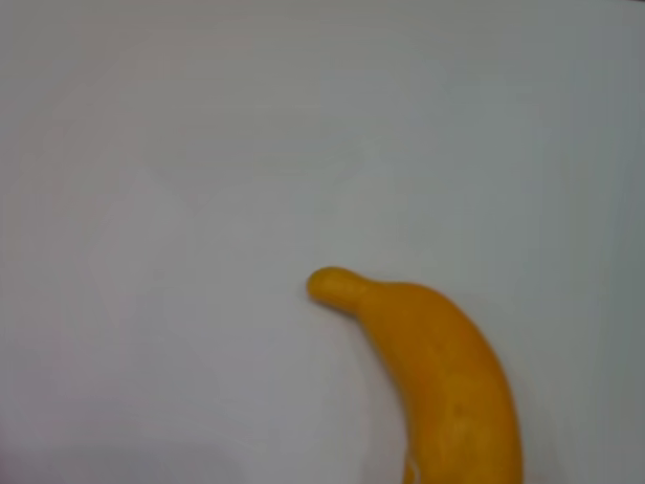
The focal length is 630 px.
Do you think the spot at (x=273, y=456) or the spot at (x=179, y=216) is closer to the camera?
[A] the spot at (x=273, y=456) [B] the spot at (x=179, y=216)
A
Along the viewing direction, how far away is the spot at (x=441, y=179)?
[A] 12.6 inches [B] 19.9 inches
A
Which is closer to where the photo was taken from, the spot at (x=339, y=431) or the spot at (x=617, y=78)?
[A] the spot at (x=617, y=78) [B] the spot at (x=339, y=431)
B
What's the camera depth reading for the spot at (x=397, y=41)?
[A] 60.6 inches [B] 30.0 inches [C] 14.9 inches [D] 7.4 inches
C
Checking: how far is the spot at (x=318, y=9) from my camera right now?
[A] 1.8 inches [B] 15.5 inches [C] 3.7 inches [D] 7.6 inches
B
